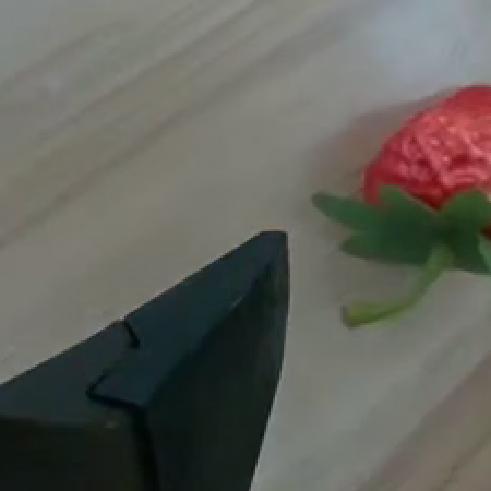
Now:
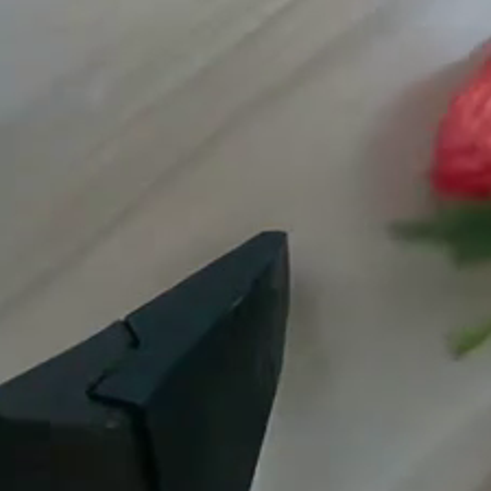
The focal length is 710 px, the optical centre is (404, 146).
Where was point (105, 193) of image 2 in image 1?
[61, 173]
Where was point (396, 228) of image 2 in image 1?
[327, 221]
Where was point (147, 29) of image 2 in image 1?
[111, 26]
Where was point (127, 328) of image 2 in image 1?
on the gripper
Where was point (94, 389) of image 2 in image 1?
on the gripper
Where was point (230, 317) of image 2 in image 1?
on the gripper
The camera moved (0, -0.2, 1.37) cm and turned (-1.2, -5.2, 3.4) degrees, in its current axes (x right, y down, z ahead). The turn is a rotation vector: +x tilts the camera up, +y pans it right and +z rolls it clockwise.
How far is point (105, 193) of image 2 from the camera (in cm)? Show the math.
Match in image 1: (61, 173)
Lens distortion: small
Corrected for the turn = (61, 173) rotated by (1.2, 5.2, -3.4) degrees = (139, 175)
Disparity in x = 139 - 105 = 34 px
Pixels from centre = 139 - 404 = -265 px
Depth = (focal length * move right - pixels from centre * move ahead) / disparity = (710 * 0 - (-265) * 1.37) / 34 = (0 - (-363.05)) / 34 = 363.05 / 34 = 10.7 cm
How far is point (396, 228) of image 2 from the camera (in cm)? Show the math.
Match in image 1: (327, 221)
Lens distortion: small
Corrected for the turn = (327, 221) rotated by (1.2, 5.2, -3.4) degrees = (396, 208)
Disparity in y = 208 - 228 = -20 px
Pixels from centre = 208 - 146 = 62 px
Depth = (focal length * move down - pixels from centre * move ahead) / disparity = (710 * (-0.2) - 62 * 1.37) / (-20) = (-142 - 84.94) / (-20) = -226.94 / (-20) = 11.3 cm
